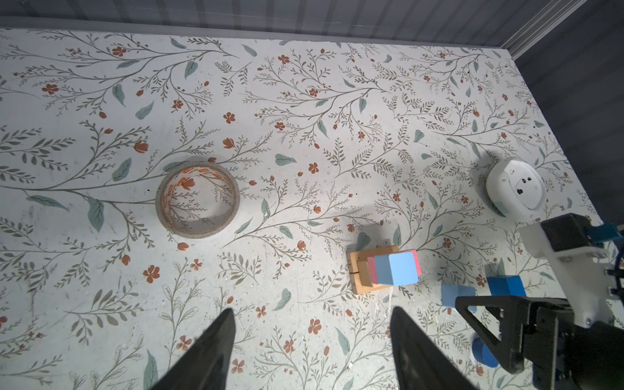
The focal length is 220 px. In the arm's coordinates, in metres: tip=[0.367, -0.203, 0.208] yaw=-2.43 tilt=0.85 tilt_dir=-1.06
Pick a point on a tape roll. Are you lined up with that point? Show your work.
Tape roll: pixel (198, 194)
Where the gripper would land if lowered straight down: (274, 297)
Offset right in the picture ≈ -0.104 m
Offset up in the picture ≈ 0.118 m
Picture right, in the arm's axes = (cos(yaw), sin(yaw)) = (cos(-2.43), sin(-2.43)) = (-0.757, -0.653)
Picture up, in the arm's axes = (-sin(yaw), cos(yaw)) = (0.653, -0.757)
Move = offset right · picture right + offset up · picture up = -0.104 · (-0.757, -0.653) + 0.118 · (0.653, -0.757) = (0.156, -0.021) m
Goal = tip + move = (0.367, -0.203) + (0.156, -0.021) = (0.523, -0.224) m
Distance to move = √(0.156² + (-0.021)²) = 0.157 m
Lined up (within 0.02 m)? 0.157 ≥ 0.02, so no
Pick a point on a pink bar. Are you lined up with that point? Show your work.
Pink bar: pixel (371, 259)
Where the gripper would land if lowered straight down: (274, 297)
Offset right in the picture ≈ 0.106 m
Offset up in the picture ≈ 0.040 m
Picture right, in the arm's axes = (cos(yaw), sin(yaw)) = (cos(-2.43), sin(-2.43)) = (-0.757, -0.653)
Picture up, in the arm's axes = (-sin(yaw), cos(yaw)) = (0.653, -0.757)
Move = offset right · picture right + offset up · picture up = 0.106 · (-0.757, -0.653) + 0.040 · (0.653, -0.757) = (-0.054, -0.099) m
Goal = tip + move = (0.367, -0.203) + (-0.054, -0.099) = (0.313, -0.302) m
Distance to move = √((-0.054)² + (-0.099)²) = 0.113 m
Lined up (within 0.02 m)? 0.113 ≥ 0.02, so no
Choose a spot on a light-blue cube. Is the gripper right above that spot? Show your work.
Light-blue cube: pixel (397, 272)
Where the gripper would land if lowered straight down: (274, 297)
Offset right in the picture ≈ 0.115 m
Offset up in the picture ≈ 0.023 m
Picture right, in the arm's axes = (cos(yaw), sin(yaw)) = (cos(-2.43), sin(-2.43)) = (-0.757, -0.653)
Picture up, in the arm's axes = (-sin(yaw), cos(yaw)) = (0.653, -0.757)
Move = offset right · picture right + offset up · picture up = 0.115 · (-0.757, -0.653) + 0.023 · (0.653, -0.757) = (-0.072, -0.093) m
Goal = tip + move = (0.367, -0.203) + (-0.072, -0.093) = (0.295, -0.296) m
Distance to move = √((-0.072)² + (-0.093)²) = 0.118 m
Lined up (within 0.02 m)? 0.118 ≥ 0.02, so no
